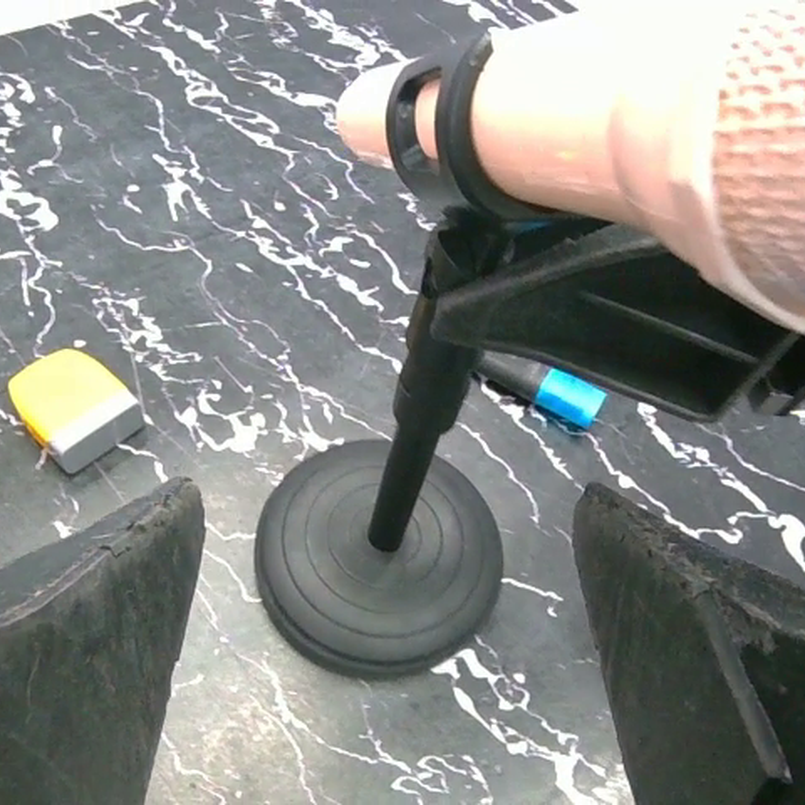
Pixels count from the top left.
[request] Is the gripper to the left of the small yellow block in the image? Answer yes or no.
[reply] no
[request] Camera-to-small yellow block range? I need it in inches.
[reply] 12.9 inches
